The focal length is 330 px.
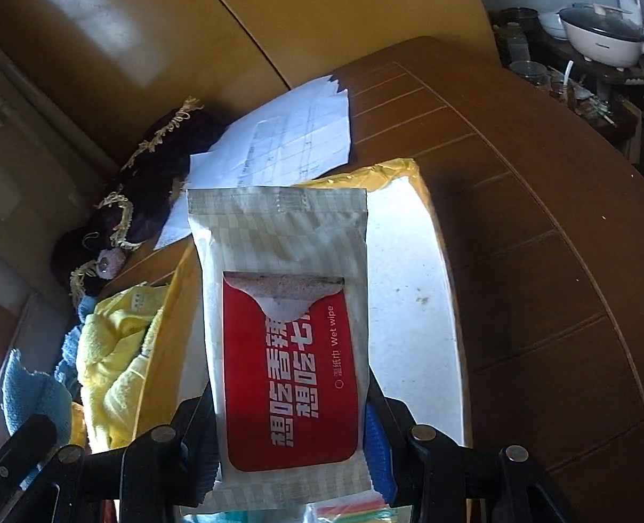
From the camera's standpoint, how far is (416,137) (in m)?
0.289

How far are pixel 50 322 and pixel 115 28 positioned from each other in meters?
0.557

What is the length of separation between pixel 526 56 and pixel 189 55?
38.95 inches

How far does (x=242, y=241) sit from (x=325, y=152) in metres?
0.261

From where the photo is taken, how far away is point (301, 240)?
0.111m

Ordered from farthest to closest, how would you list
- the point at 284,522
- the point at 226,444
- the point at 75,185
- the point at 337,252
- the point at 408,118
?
the point at 75,185 → the point at 408,118 → the point at 284,522 → the point at 337,252 → the point at 226,444

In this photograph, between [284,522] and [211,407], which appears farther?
[284,522]

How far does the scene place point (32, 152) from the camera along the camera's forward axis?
1.301 ft

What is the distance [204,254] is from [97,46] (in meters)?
0.637

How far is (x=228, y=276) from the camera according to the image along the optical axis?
0.327 ft

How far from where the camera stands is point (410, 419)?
0.277ft

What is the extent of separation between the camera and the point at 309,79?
1.768ft

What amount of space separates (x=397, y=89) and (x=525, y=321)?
1.075 ft

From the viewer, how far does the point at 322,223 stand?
115mm

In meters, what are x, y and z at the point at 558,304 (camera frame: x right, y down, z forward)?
(0.133, 0.021, 0.148)

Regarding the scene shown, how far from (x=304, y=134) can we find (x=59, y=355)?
21.53 inches

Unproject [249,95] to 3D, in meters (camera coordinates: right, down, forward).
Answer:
(-0.130, -0.319, 0.558)

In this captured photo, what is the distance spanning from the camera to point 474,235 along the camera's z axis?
0.655 ft

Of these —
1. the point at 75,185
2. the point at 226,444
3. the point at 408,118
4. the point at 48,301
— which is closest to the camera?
the point at 226,444

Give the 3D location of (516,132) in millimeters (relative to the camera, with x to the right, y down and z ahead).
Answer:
(173, -115, 235)

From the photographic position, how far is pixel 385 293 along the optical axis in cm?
20.0

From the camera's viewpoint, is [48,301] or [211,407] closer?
[211,407]

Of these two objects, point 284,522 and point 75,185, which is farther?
point 75,185
